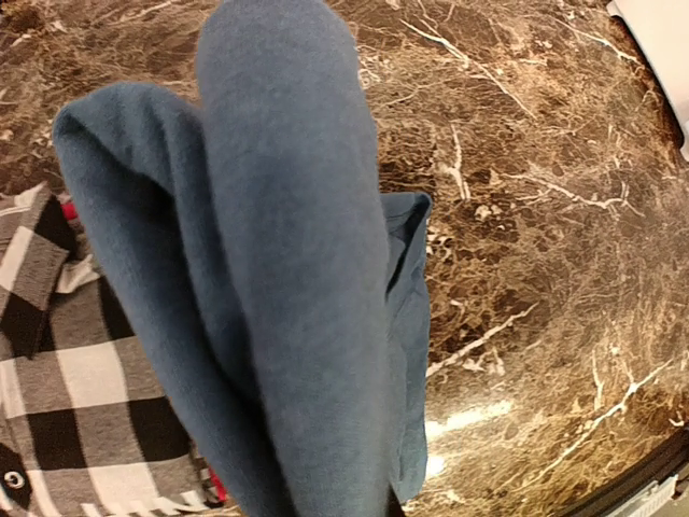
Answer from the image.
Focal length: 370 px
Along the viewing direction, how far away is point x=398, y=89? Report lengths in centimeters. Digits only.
30.0
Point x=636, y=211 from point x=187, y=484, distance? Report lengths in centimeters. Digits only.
51.0
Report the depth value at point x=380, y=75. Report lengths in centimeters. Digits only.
29.9
